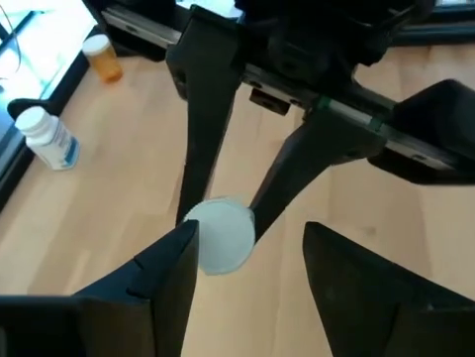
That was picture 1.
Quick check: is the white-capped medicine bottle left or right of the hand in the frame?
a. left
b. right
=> a
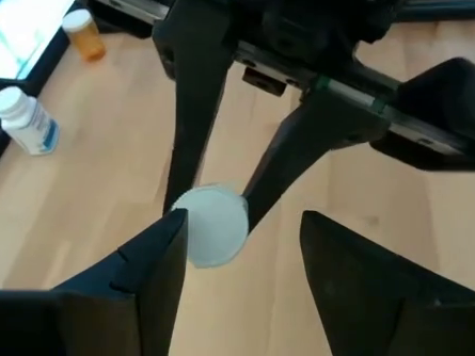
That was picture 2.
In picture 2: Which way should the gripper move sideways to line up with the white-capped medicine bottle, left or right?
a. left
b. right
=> a
